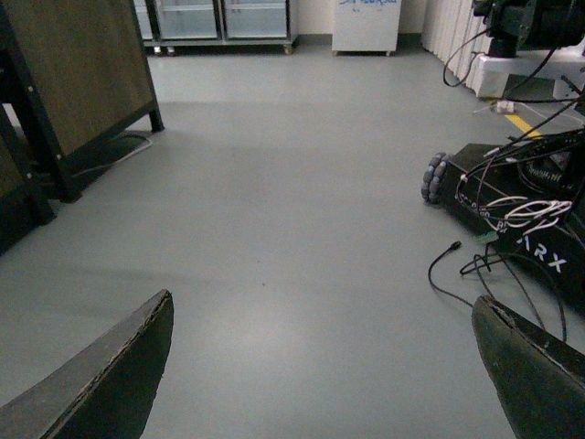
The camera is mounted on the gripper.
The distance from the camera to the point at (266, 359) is 0.686m.
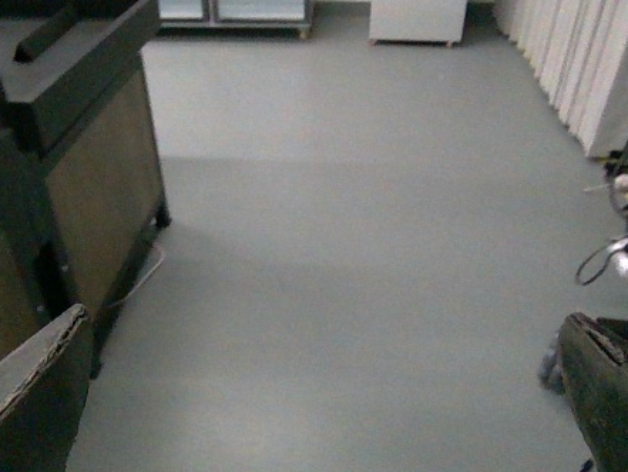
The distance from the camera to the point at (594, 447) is 0.095m.
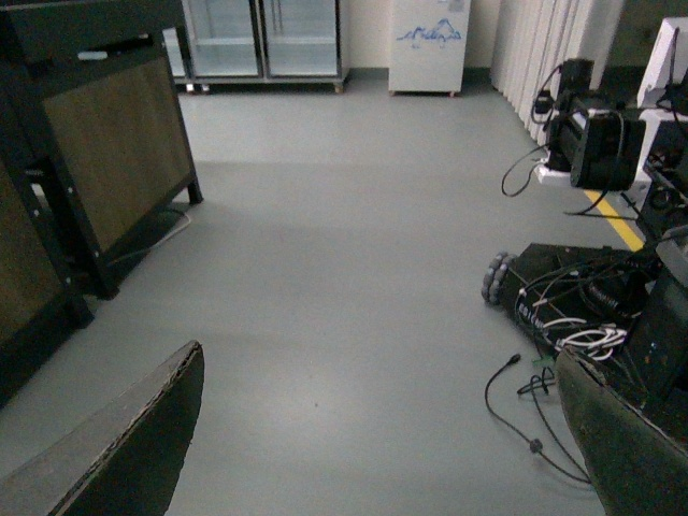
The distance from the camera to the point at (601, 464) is 0.084m.
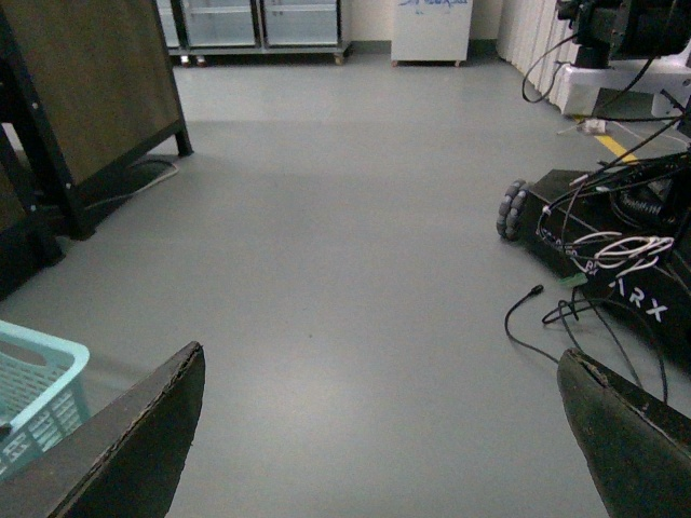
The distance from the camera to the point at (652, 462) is 0.073m.
